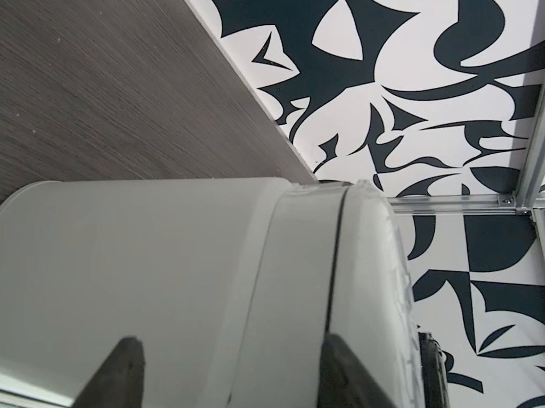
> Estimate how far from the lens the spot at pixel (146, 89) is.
34.1cm.
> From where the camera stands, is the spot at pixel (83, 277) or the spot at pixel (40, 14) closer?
The spot at pixel (83, 277).
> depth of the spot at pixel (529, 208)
88.5cm.
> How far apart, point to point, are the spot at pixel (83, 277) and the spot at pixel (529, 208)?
96.8cm.
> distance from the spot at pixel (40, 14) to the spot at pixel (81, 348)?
22.8cm.
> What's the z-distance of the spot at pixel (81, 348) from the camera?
14.8cm.
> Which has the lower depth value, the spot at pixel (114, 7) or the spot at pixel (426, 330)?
The spot at pixel (114, 7).
